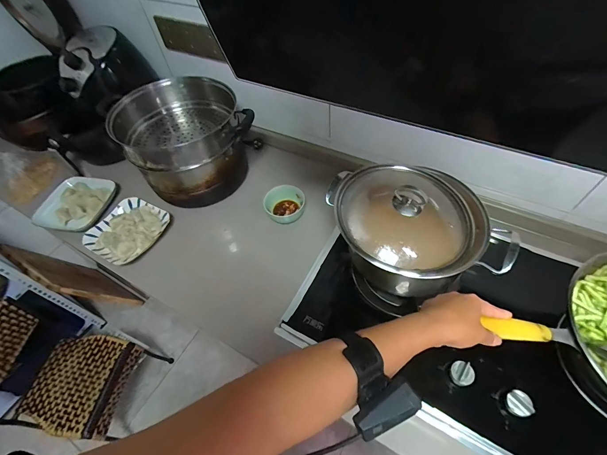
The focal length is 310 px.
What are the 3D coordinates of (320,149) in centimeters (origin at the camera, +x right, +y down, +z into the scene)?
(5.2, -23.6, 92.9)

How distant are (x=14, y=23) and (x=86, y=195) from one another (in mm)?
693

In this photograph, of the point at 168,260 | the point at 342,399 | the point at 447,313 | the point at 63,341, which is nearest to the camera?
the point at 342,399

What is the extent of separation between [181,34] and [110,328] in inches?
51.27

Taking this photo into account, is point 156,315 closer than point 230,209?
No

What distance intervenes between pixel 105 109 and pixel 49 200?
313mm

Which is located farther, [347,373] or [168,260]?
[168,260]

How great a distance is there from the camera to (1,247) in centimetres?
118.8

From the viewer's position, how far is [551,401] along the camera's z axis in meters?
0.550

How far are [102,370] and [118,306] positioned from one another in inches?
17.09

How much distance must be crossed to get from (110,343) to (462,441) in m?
1.160

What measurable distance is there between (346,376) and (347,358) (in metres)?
0.018

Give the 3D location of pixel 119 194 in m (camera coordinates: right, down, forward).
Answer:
(-0.562, -0.102, 0.944)

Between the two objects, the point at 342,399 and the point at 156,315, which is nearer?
the point at 342,399

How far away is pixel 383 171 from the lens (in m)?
0.612

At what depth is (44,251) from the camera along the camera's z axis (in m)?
1.397

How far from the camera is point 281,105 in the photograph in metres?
0.910

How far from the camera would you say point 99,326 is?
1439 mm

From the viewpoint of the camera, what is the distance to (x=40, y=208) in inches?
33.97

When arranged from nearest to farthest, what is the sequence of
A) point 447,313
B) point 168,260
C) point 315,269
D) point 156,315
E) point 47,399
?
1. point 447,313
2. point 315,269
3. point 168,260
4. point 47,399
5. point 156,315

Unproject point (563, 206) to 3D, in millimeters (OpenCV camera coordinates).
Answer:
(575, -48, 682)

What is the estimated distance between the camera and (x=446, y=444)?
0.532m

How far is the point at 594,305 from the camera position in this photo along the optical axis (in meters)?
0.514
